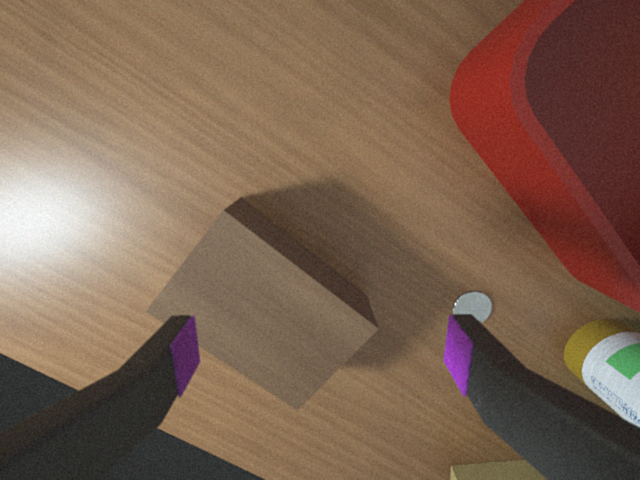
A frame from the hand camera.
The side of the gripper that the coin is on is the right.
The side of the gripper that the block at pixel column 267, row 305 is on is the left.
The side of the gripper that the surface at column 274, row 113 is on is the left.
The side of the gripper that the surface at column 513, row 196 is on is the right.
